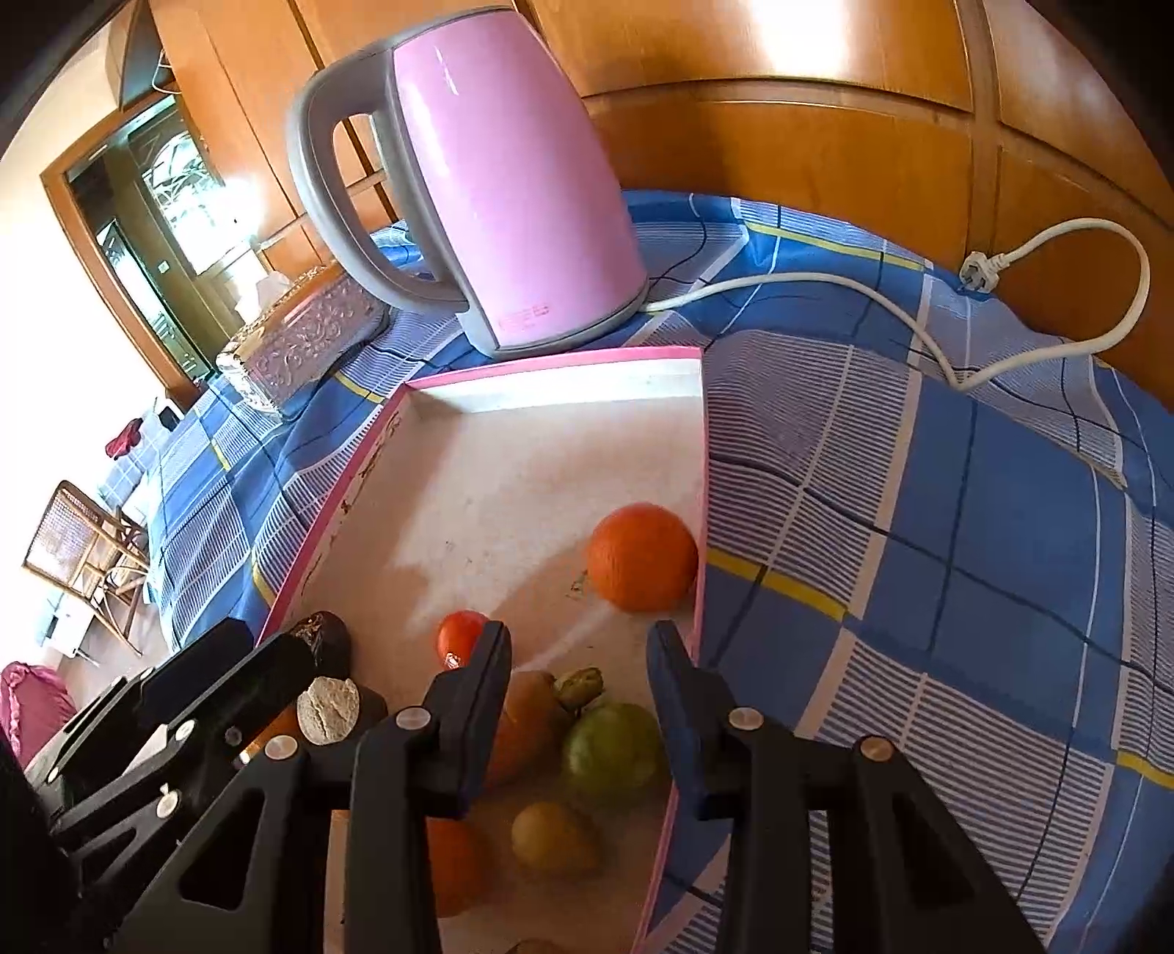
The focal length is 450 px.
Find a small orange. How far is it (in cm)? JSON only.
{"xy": [642, 555], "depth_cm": 14.4}
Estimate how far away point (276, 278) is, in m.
0.348
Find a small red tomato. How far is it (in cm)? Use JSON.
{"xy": [458, 630], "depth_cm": 15.2}
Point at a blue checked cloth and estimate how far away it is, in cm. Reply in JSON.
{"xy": [943, 571], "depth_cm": 14.2}
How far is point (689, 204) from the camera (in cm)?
31.7
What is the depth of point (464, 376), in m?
0.253
